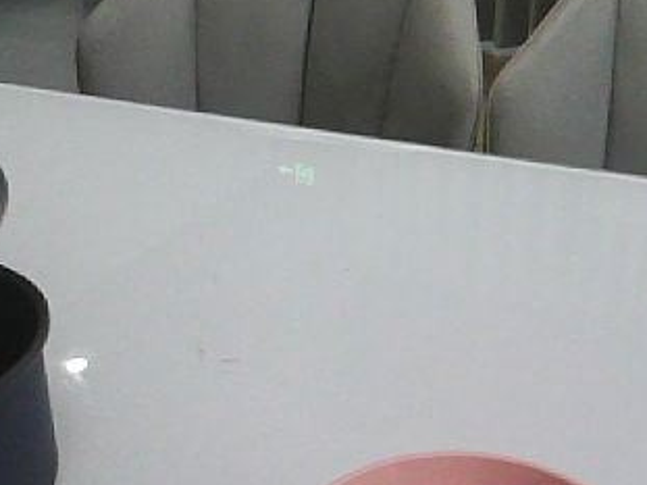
How far is point (612, 334) from point (223, 404)? Measure in centimetres. Tell me briefly. Roughly 24.2 cm.
How far is point (583, 30) from point (171, 384)? Measure in centimetres. Tell me briefly. Roughly 70.4 cm.
How far is point (431, 307) from point (564, 373)? Measure in centimetres. Tell me briefly. Roughly 10.8 cm.
Point (612, 334) vs point (600, 94), which is nearer the lens? Answer in a sentence. It's point (612, 334).
Which of point (583, 30) or point (223, 404) is the shorter distance from the camera? Answer in a sentence. It looks like point (223, 404) is nearer.
is point (431, 307) further away than 30 cm from cam
(yes/no) Yes.
Compute the depth of point (171, 384) in camera coordinates. Measure in centimetres. Tell me briefly. Depth: 57.4 cm.
Depth reading at point (564, 373)? Measure in centimetres. Tell me briefly. Approximately 57.3 cm.
